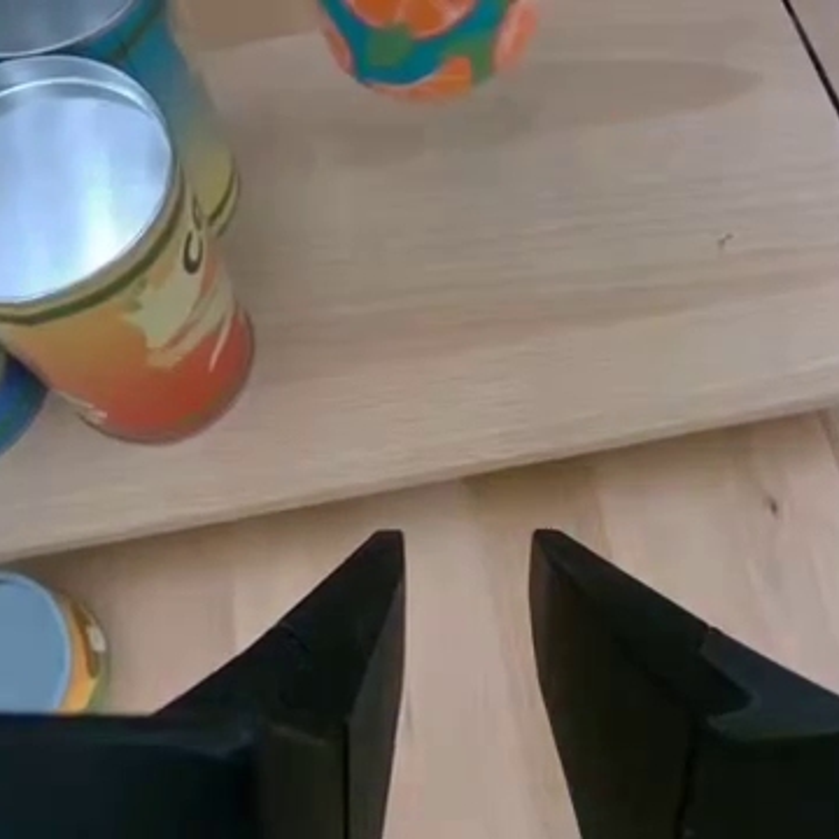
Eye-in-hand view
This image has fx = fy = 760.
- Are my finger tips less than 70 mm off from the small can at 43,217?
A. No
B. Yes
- A
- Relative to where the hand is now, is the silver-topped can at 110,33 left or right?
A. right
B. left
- B
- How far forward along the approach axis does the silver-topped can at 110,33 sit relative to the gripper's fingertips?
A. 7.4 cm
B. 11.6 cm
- B
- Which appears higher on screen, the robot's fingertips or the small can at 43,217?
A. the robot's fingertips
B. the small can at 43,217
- B
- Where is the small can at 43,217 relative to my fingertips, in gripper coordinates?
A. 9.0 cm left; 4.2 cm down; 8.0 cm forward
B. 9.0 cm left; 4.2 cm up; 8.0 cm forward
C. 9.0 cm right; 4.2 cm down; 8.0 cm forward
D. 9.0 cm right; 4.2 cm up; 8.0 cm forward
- B
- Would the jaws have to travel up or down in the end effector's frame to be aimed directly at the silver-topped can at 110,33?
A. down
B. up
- B
